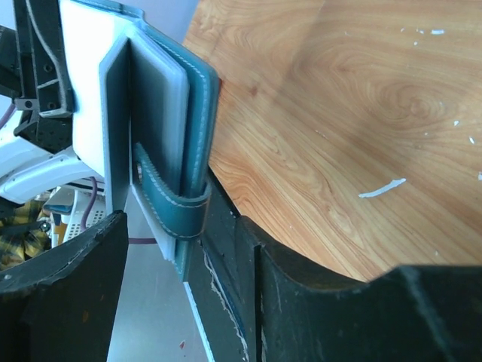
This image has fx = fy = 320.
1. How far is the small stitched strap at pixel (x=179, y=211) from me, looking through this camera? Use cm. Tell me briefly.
About 11.7 centimeters from the camera.
